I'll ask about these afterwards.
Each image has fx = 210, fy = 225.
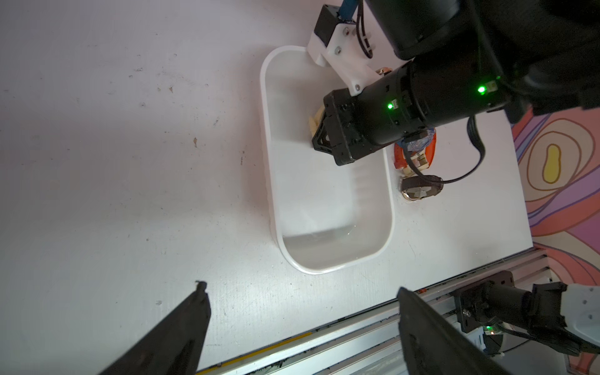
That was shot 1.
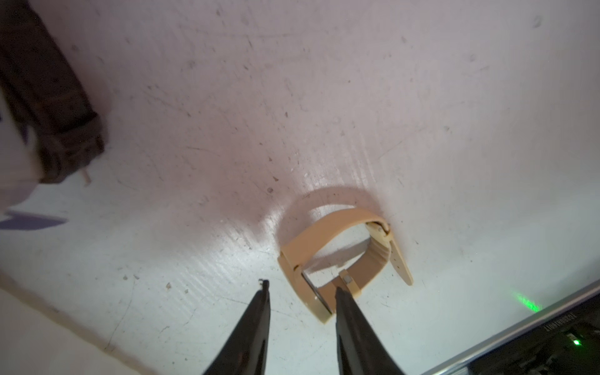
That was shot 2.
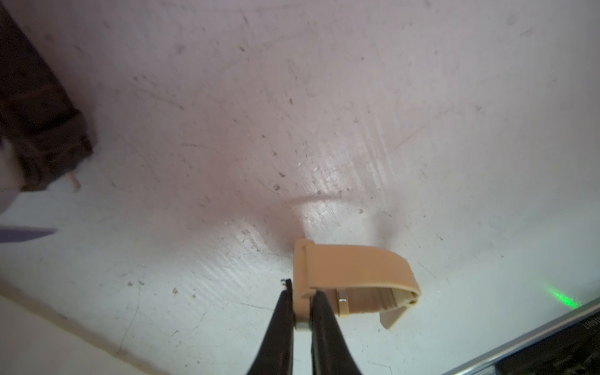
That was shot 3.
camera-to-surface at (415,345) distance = 169 millimeters
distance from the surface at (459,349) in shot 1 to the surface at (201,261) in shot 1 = 239 millimeters
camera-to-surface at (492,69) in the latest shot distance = 87 millimeters
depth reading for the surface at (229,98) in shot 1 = 271 millimeters
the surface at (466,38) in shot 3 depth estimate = 81 millimeters
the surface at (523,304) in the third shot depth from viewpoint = 170 millimeters
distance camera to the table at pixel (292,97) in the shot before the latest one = 90 millimeters
